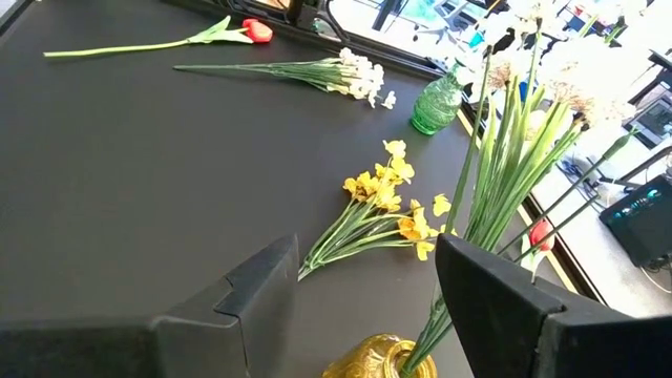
[request] In this image, is the vase near 439,99 narrower than 10 centimetres? Return JSON.
[reply] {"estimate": true}
[request] Say how far the vase near 439,99 is from the long green stem near 59,54. I need it in centimetres. Return JSON.
[reply] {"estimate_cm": 52.8}
[request] Report the longest visible dimension of the vase near 439,99. I need it in centimetres. Return JSON.
[reply] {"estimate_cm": 10.3}
